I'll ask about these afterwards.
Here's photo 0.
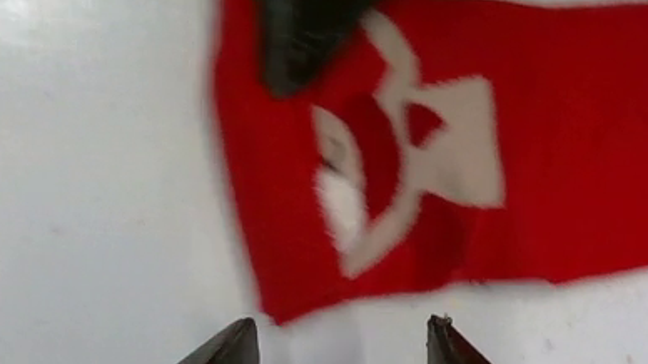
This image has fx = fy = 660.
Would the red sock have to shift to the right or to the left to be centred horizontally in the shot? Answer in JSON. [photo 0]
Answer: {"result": "left"}
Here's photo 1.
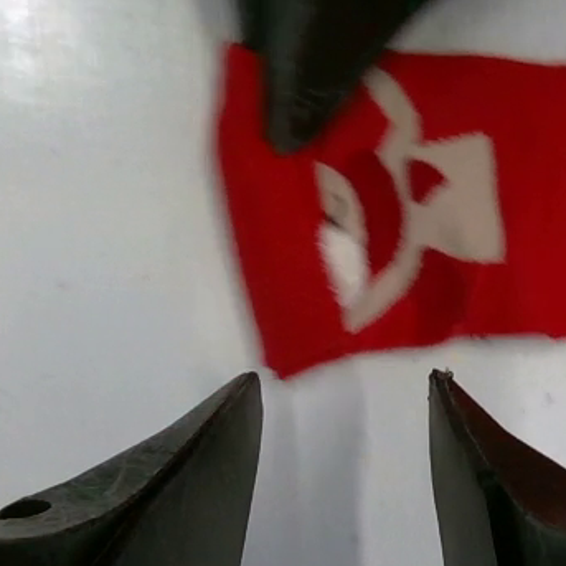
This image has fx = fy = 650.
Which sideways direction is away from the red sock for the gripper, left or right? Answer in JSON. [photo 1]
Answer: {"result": "left"}
